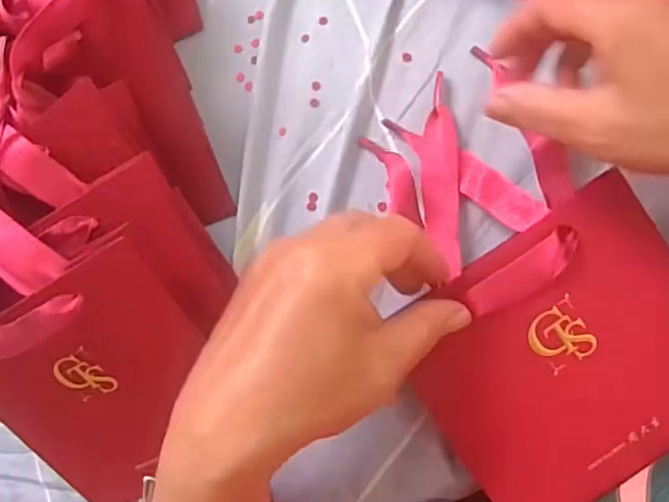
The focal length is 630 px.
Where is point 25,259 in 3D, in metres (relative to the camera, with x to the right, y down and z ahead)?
(-0.140, 0.007, 0.260)

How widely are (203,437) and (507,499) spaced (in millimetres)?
155

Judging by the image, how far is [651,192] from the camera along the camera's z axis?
302 millimetres

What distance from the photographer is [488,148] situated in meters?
0.320

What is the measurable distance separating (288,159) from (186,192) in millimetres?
58

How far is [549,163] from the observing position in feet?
0.938

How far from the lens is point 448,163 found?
1.025 feet

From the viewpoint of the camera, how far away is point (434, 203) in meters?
0.307

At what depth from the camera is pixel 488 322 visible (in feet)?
0.912

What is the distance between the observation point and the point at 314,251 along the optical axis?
8.81 inches

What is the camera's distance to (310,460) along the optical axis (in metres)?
0.314

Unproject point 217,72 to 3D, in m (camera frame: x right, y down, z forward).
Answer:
(-0.070, -0.102, 0.351)

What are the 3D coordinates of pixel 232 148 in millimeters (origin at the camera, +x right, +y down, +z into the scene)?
(-56, -55, 339)

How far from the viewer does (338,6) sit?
34.2 cm
